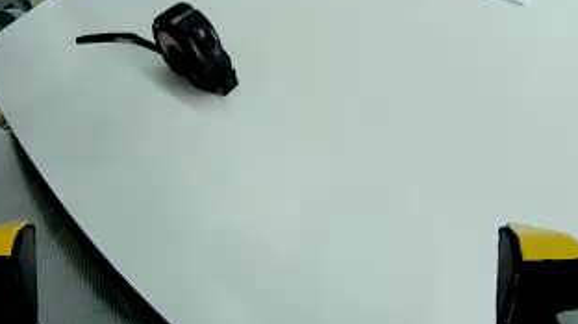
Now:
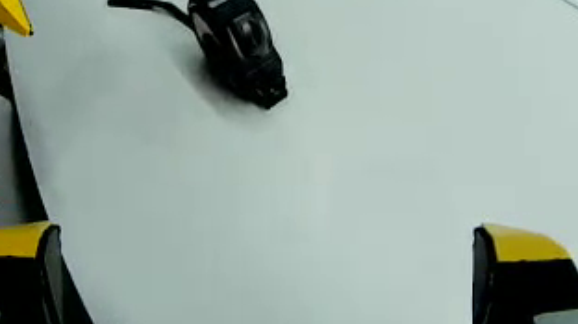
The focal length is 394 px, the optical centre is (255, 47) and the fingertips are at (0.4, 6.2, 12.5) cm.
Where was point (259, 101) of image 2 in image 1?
[217, 90]
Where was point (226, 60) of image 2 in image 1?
[189, 62]
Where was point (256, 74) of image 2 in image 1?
[212, 70]
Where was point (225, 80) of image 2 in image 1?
[188, 78]
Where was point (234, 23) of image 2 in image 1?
[193, 32]
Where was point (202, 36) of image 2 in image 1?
[167, 48]
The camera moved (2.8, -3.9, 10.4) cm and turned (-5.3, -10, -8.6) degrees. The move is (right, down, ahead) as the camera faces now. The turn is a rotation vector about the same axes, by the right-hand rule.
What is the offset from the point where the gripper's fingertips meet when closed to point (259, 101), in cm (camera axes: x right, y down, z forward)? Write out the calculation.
In image 1: (217, 90)
Lens distortion: small
Without the rotation = (217, 90) rotated by (5.3, 10, 8.6) degrees = (283, 52)
Disparity in y = 52 - 101 = -49 px
Pixels from centre = 52 - 47 = 5 px
Depth = (focal length * move down - pixels from centre * move ahead) / disparity = (394 * (-3.9) - 5 * 10.4) / (-49) = (-1536.6 - 52) / (-49) = -1588.6 / (-49) = 32.4 cm
Right of the camera = (x - centre x) * depth / focal length = (259 - 255) * 32.4 / 394 = 0.3 cm
Down from the camera = (y - centre y) * depth / focal length = (101 - 47) * 32.4 / 394 = 4.4 cm
From the fingertips = (right, down, depth) - fingertips = (0.3, 4.4, 32.4) - (0.4, 6.2, 12.5) = (-0.1, -1.8, 19.9) cm
Between the fingers? no
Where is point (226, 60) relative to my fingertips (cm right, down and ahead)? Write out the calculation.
In image 1: (189, 62)
Lens distortion: small
Without the rotation = (189, 62) rotated by (5.3, 10, 8.6) degrees = (259, 21)
Disparity in y = 21 - 60 = -39 px
Pixels from centre = 21 - 47 = -26 px
Depth = (focal length * move down - pixels from centre * move ahead) / disparity = (394 * (-3.9) - (-26) * 10.4) / (-39) = (-1536.6 - (-270.4)) / (-39) = -1266.2 / (-39) = 32.5 cm
Right of the camera = (x - centre x) * depth / focal length = (226 - 255) * 32.5 / 394 = -2.4 cm
Down from the camera = (y - centre y) * depth / focal length = (60 - 47) * 32.5 / 394 = 1.1 cm
From the fingertips = (right, down, depth) - fingertips = (-2.4, 1.1, 32.5) - (0.4, 6.2, 12.5) = (-2.8, -5.1, 20.0) cm
Between the fingers? no
